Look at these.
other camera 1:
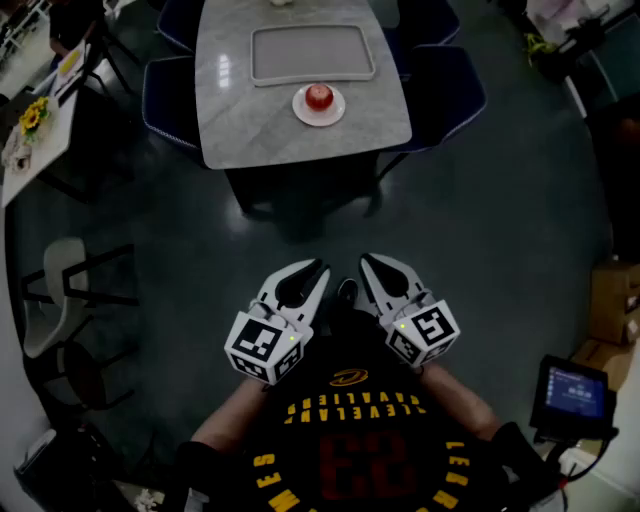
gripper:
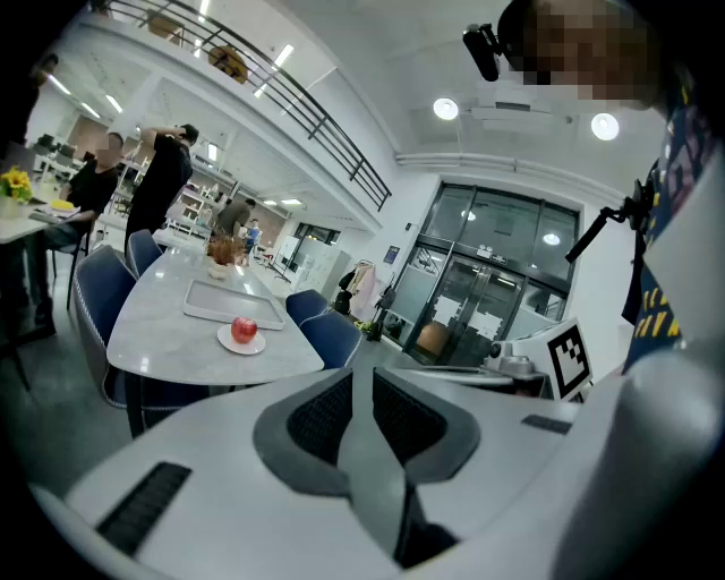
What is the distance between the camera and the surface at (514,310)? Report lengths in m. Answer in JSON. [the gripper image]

{"estimate_m": 2.48}

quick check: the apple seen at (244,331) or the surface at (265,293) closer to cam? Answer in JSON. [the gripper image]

{"estimate": "apple seen at (244,331)"}

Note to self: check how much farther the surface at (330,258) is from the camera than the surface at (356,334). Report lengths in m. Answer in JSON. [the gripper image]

{"estimate_m": 3.40}

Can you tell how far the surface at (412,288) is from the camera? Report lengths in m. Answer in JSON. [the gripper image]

{"estimate_m": 3.69}

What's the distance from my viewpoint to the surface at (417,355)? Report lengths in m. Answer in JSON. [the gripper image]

{"estimate_m": 3.31}

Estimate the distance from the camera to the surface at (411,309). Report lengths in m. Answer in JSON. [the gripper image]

{"estimate_m": 3.60}

